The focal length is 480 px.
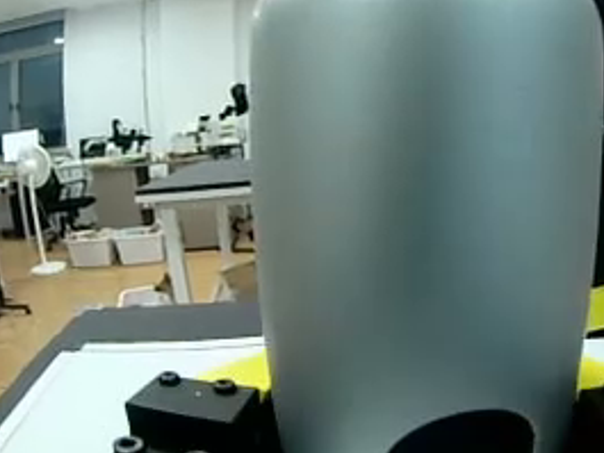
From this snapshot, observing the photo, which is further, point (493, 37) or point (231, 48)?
point (231, 48)

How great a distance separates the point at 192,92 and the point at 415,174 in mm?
5129

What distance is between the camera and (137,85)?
5023 mm

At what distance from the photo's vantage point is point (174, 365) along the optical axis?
1.375 feet

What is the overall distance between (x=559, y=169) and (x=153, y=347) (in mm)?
455

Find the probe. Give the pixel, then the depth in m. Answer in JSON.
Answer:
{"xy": [422, 303], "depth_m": 0.063}

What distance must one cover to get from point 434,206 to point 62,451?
1.121 feet

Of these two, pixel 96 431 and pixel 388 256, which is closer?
pixel 388 256

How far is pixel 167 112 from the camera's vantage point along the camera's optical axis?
491.9 cm

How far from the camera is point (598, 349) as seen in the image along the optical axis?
33.5 centimetres

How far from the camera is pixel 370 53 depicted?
0.058 meters

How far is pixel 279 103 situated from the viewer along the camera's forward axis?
0.225ft

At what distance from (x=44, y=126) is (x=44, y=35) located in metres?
1.068

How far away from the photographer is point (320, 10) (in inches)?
2.38

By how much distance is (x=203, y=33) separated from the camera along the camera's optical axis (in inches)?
185.84

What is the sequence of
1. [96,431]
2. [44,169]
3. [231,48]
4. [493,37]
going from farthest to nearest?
[231,48], [44,169], [96,431], [493,37]

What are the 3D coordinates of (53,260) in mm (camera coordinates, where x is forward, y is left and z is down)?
(3774, 2171, 339)

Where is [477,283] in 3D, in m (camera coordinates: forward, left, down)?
(0.061, -0.023, 0.008)
